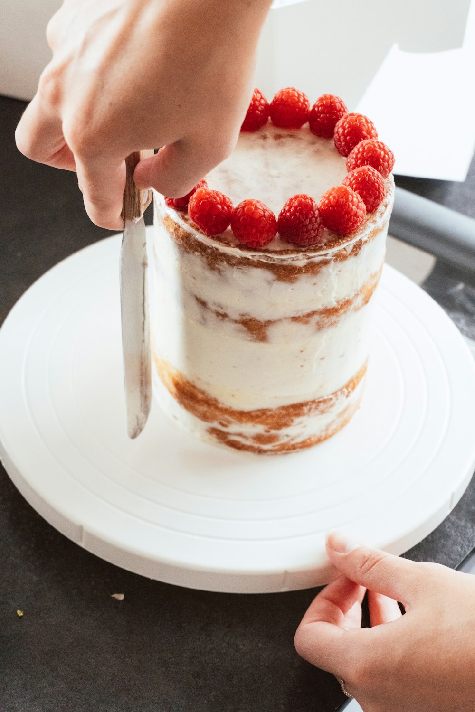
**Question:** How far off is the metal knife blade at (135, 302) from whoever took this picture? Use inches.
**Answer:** 23 in

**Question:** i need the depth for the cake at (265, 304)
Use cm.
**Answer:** 57 cm

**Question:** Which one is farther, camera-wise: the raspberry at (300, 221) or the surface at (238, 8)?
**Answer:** The raspberry at (300, 221)

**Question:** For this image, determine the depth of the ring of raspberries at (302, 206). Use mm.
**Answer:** 547 mm

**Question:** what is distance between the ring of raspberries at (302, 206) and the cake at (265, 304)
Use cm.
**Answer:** 5 cm

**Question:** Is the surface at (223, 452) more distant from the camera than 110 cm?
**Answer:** Nope

